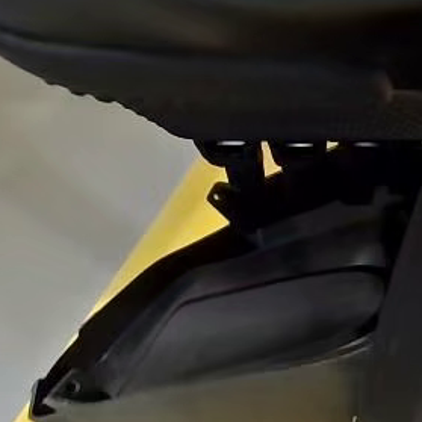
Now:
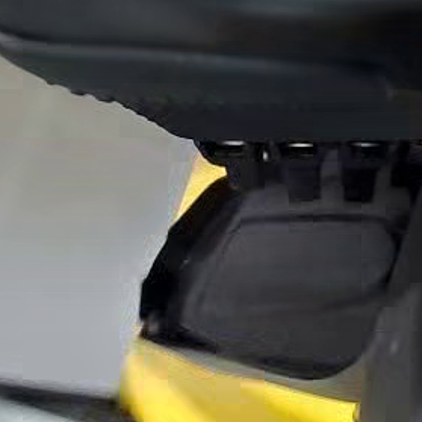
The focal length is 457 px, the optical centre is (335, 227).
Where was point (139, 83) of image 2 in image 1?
on the gripper
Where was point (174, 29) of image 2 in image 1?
on the gripper
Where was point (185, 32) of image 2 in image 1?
on the gripper
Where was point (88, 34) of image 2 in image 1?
on the gripper
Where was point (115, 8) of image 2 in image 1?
on the gripper
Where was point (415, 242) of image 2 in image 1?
on the gripper
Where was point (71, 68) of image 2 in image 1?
on the gripper
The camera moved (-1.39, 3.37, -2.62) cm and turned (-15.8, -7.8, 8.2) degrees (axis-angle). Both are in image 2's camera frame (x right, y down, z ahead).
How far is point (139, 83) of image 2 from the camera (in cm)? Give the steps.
Match in image 1: it moves with the camera, so can't triangulate
Depth ~ 7.3 cm
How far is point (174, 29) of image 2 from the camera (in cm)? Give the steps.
Match in image 1: it moves with the camera, so can't triangulate
Depth ~ 6.2 cm
